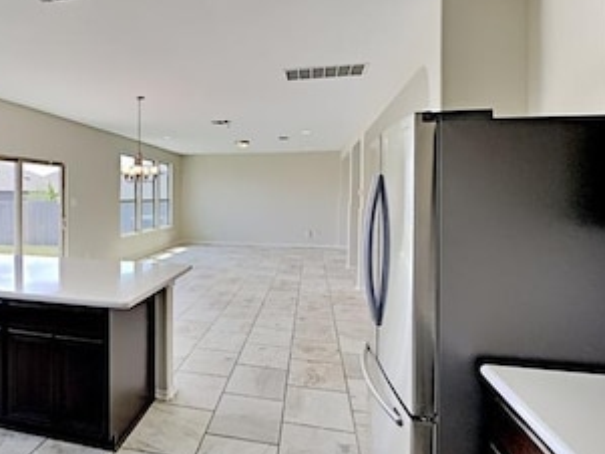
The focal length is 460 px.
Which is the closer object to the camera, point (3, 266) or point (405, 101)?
point (3, 266)

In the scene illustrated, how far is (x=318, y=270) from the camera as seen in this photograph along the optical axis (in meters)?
8.61

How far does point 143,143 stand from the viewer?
31.5 ft

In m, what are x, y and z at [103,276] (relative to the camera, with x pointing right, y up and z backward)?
(-1.31, -0.32, -2.86)

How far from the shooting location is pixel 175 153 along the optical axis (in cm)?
1169

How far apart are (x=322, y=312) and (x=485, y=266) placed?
413 centimetres

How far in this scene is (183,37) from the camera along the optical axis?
3.20 m

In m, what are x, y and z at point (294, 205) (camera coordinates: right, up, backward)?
(-0.35, 0.58, -12.07)

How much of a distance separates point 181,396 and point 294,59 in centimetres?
279

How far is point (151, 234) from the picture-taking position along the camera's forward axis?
1030cm

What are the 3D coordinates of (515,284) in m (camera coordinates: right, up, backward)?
(0.67, -0.18, -1.67)

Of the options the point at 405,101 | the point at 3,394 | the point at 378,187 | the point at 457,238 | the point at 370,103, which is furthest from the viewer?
the point at 370,103

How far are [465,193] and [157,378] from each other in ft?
8.01

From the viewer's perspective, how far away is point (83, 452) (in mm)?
2423

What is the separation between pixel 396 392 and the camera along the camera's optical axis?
1.89 metres

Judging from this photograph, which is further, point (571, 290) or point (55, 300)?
point (55, 300)

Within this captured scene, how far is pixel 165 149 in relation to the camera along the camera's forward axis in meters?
10.8

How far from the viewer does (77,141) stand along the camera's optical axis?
686cm

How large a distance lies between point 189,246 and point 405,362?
10.5m

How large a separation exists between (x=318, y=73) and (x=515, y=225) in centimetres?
312

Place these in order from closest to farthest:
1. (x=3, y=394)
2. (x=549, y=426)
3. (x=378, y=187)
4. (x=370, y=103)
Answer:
(x=549, y=426), (x=378, y=187), (x=3, y=394), (x=370, y=103)

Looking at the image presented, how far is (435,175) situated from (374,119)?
5152 mm

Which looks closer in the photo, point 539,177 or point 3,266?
point 539,177
